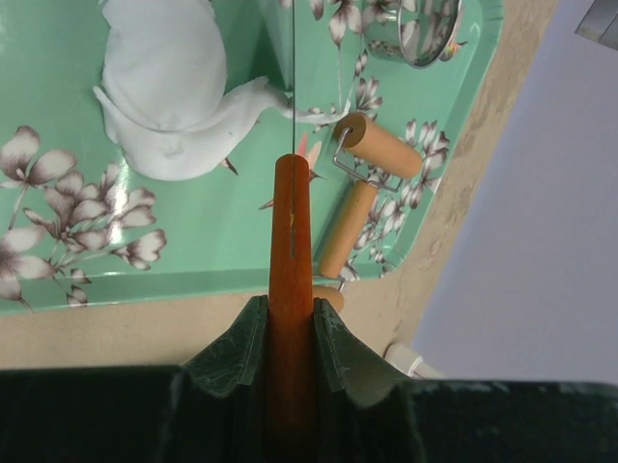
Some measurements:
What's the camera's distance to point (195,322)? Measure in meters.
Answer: 0.329 meters
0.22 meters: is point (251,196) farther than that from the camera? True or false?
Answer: true
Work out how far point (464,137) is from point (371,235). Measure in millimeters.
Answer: 183 millimeters
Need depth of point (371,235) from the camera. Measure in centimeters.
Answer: 45.3 centimeters
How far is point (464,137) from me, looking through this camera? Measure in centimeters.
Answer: 51.6 centimeters
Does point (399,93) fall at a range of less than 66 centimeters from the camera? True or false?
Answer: true
